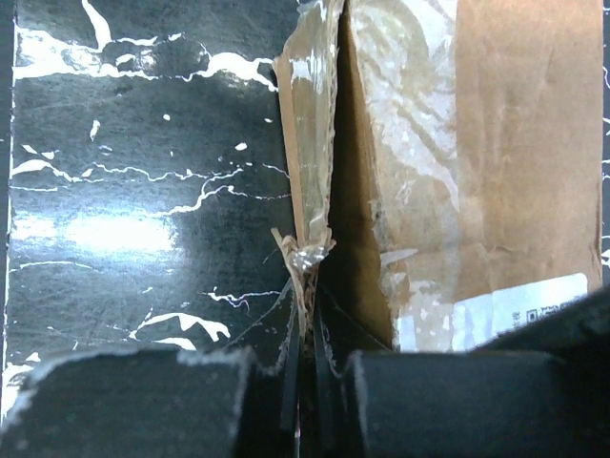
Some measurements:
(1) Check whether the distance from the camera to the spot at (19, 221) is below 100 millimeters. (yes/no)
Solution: No.
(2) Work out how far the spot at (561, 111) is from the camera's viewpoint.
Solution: 95 millimeters.
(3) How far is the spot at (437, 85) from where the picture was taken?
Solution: 87 millimeters.
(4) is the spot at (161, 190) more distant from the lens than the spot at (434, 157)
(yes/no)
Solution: Yes.
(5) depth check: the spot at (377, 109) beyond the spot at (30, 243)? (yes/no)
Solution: No.
